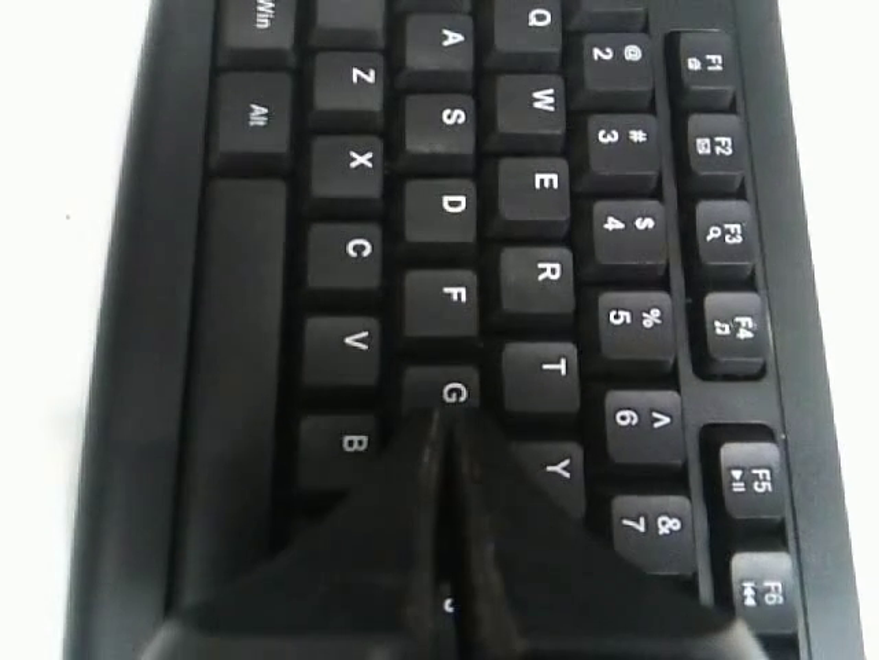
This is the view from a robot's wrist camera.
The lateral offset of the key located at x=254, y=102 from the gripper fingertips is 3.9 cm to the left.
The lateral offset of the keyboard located at x=523, y=212 from the gripper fingertips is 1.6 cm to the right.
The TCP, moving up or down in the tool frame to center on the keyboard located at x=523, y=212, needs to go 4.3 cm up.
Counting only the direction the gripper points, the keyboard located at x=523, y=212 is ahead of the jaw tips by 3.2 cm.
In the gripper frame, the vertical correction needed to align with the key located at x=254, y=102 is 6.3 cm up.
The forward distance from the fingertips along the approach axis to the key located at x=254, y=102 is 4.6 cm.
